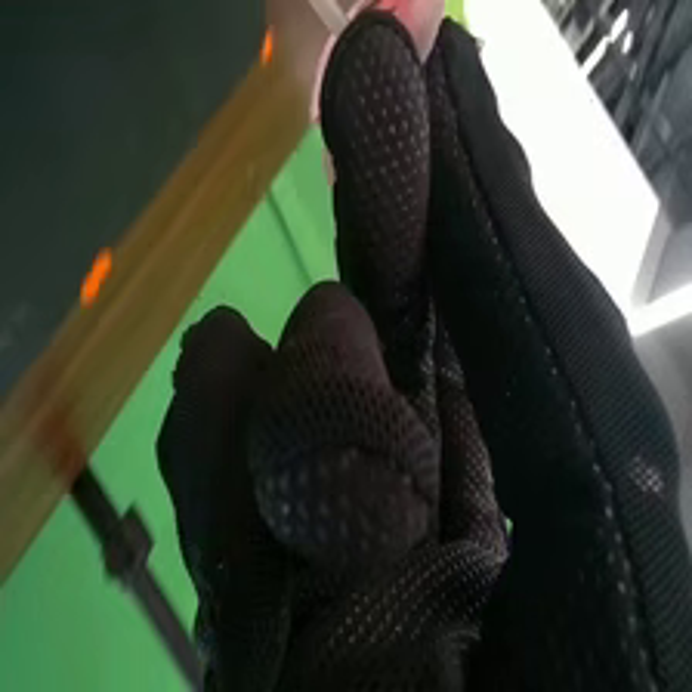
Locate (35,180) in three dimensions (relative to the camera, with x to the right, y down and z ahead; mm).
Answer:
(-146, -43, 161)

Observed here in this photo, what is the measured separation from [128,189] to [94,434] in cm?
16.9

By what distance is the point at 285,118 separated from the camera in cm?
32.7

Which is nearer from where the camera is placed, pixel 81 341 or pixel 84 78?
pixel 84 78

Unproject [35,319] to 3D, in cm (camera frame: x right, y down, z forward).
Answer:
(-17.6, -0.7, 19.4)

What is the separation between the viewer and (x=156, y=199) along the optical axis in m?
0.232

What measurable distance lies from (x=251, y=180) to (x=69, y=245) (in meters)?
0.161

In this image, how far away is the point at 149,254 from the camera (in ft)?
0.833

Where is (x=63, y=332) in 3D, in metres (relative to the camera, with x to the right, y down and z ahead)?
(-0.178, -0.004, 0.215)

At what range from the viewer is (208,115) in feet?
0.780

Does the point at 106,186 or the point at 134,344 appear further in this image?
the point at 134,344

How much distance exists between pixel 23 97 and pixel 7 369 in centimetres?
10.0

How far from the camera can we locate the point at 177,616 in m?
0.337

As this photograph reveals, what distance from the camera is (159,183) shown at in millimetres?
228

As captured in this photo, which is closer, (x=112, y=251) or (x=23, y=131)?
(x=23, y=131)

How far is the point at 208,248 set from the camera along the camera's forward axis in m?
0.325

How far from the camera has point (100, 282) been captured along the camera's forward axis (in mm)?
224

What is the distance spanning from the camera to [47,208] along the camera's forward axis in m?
0.171

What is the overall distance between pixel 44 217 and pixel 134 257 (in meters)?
0.069

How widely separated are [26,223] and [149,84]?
0.070 m

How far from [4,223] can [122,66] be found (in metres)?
0.066
